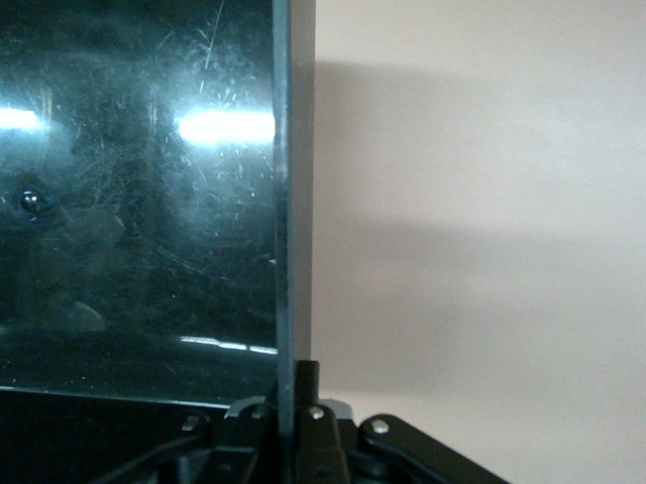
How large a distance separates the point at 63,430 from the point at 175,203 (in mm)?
130

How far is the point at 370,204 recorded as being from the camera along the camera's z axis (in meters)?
0.310

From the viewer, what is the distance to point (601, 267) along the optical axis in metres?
0.327

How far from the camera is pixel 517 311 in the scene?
1.087 ft

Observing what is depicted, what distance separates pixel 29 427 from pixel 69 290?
0.231 ft

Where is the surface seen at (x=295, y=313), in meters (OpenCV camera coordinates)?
(-0.009, 0.021, 0.117)

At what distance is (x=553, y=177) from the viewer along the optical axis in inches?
12.26

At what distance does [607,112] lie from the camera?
0.303m

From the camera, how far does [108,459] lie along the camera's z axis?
0.186 meters

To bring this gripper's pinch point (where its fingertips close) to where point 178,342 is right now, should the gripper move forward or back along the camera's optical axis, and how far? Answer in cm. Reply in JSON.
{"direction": "forward", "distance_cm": 4.9}

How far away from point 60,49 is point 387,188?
0.721 feet

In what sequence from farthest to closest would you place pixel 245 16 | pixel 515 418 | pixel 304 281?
pixel 515 418, pixel 245 16, pixel 304 281

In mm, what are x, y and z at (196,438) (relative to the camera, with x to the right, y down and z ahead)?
(-35, 53, 105)

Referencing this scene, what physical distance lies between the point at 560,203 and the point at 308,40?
278 millimetres

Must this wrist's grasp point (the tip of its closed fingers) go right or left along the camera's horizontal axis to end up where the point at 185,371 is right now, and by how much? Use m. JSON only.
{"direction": "left", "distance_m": 0.067}

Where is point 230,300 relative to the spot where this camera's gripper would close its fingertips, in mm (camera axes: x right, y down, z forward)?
(-39, -29, 43)

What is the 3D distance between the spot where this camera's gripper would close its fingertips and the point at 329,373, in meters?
0.180

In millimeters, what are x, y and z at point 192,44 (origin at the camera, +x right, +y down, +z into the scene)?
(-62, -92, 180)

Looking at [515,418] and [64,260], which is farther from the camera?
[515,418]

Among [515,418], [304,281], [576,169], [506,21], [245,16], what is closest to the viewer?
[304,281]

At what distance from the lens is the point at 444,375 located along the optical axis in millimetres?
340

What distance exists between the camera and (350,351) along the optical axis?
1.092ft

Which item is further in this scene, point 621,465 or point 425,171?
point 621,465

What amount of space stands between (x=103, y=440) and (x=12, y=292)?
0.097 m

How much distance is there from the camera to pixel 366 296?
32.4cm

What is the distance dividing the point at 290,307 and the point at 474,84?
0.864 ft
